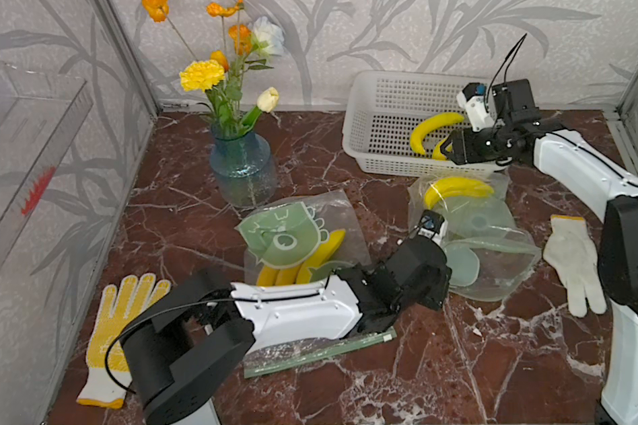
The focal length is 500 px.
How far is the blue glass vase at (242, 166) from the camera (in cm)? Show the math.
Physical size ~ 12.1 cm
Edges: (210, 166), (273, 166)
Size in the image = 273 - 210 = 63 px
Distance from the camera = focal length * physical size / size in the image = 500 * 12.1 / 63 = 96.0 cm
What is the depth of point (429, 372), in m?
0.84
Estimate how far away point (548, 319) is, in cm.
89.9
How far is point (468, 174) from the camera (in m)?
1.05
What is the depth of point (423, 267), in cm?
66.0
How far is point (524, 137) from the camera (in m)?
0.75
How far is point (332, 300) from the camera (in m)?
0.58
